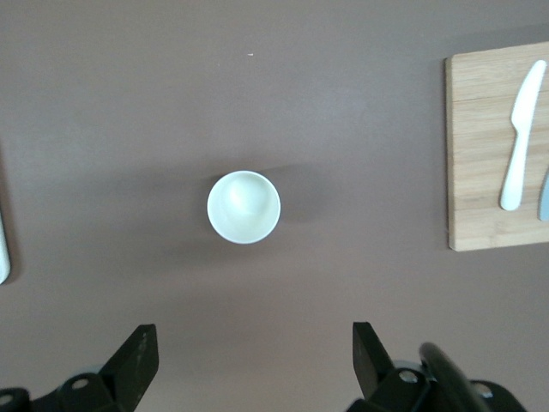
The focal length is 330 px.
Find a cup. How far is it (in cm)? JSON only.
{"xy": [250, 192], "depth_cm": 36.3}
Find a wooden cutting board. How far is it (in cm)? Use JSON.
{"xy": [483, 79], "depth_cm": 37.8}
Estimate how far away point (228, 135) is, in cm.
40.7
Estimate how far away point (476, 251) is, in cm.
43.3
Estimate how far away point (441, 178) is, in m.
0.415
